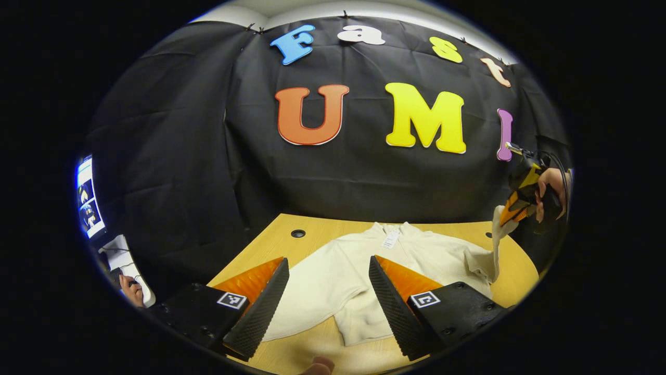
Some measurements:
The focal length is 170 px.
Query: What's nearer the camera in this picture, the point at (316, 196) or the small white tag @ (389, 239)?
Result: small white tag @ (389, 239)
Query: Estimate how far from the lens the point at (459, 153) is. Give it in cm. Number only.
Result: 48.9
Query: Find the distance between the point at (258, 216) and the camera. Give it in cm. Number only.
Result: 77.6
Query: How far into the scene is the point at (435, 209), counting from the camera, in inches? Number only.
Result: 23.5
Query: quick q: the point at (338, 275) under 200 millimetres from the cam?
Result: No.
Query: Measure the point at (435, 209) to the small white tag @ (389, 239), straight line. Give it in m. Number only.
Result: 0.271
